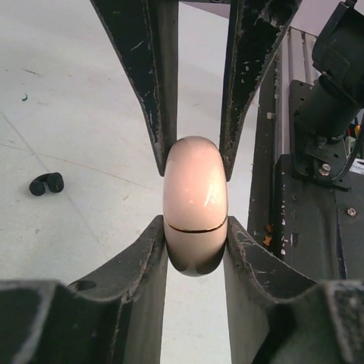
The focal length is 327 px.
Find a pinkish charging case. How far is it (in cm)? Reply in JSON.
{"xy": [196, 194], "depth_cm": 10.9}
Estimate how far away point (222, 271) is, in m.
0.27
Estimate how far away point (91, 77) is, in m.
0.39
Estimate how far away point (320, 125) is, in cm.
38.8
